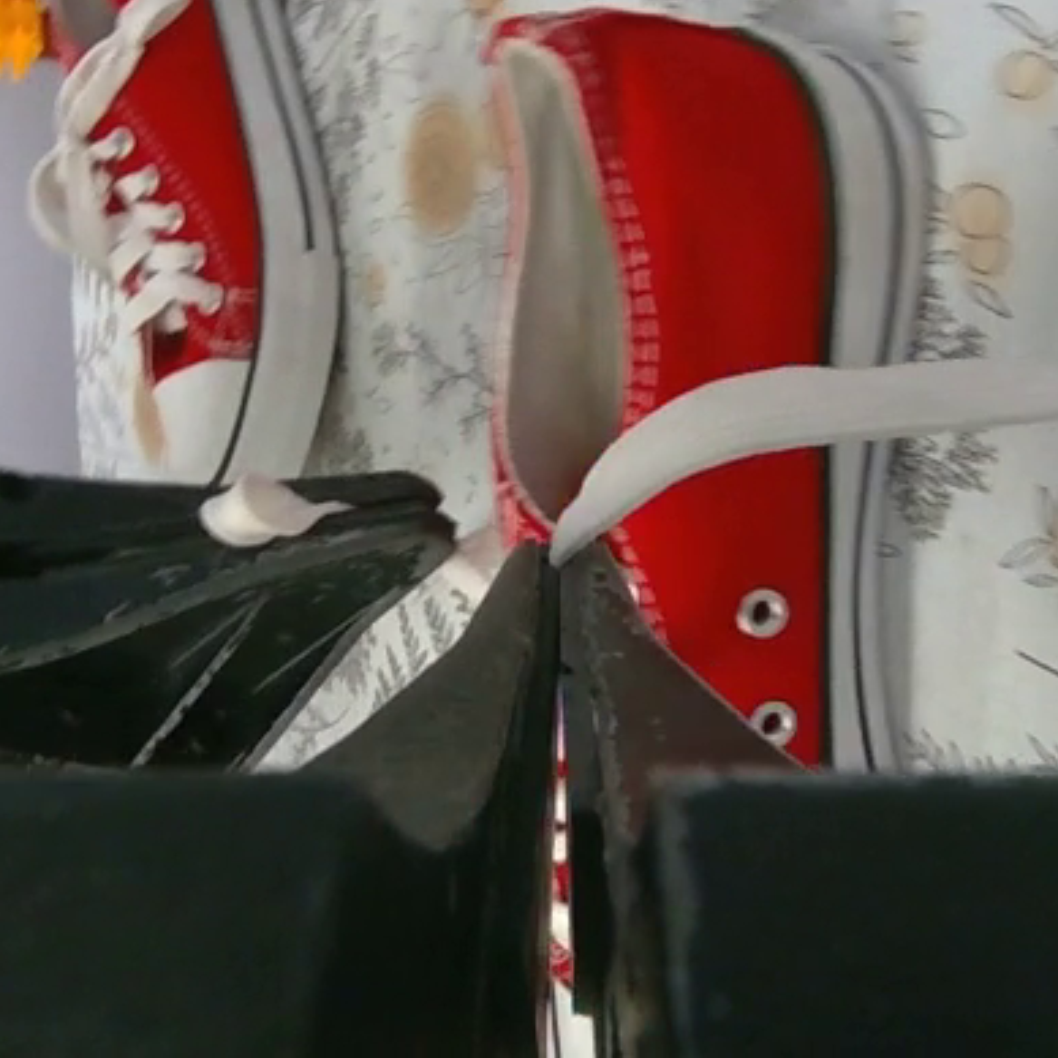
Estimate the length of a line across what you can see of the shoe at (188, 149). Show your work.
True size: about 9.7 cm
Endpoints: (36, 170), (311, 133)
Size in pixels = sqrt((311 - 36)^2 + (170 - 133)^2) = 277 px
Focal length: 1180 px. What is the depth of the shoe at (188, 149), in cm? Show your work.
Depth = focal length * true size / size in pixels = 1180 * 9.7 / 277 = 41.3 cm
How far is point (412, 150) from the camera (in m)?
0.355
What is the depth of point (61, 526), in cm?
22.3
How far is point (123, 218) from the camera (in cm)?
40.5
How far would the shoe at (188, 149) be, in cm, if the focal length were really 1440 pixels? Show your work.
Depth = focal length * true size / size in pixels = 1440 * 9.7 / 277 = 50.4 cm
